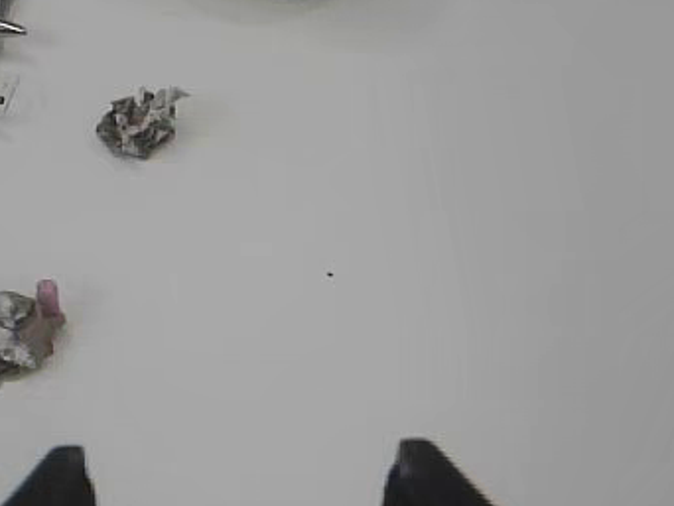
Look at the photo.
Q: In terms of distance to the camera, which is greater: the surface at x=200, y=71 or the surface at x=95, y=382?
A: the surface at x=200, y=71
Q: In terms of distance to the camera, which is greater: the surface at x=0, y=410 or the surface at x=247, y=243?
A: the surface at x=247, y=243
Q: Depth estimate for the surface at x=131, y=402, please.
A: 0.364 m
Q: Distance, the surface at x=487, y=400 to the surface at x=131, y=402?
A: 0.141 m
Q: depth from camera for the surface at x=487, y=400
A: 0.392 m
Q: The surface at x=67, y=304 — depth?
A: 0.385 m
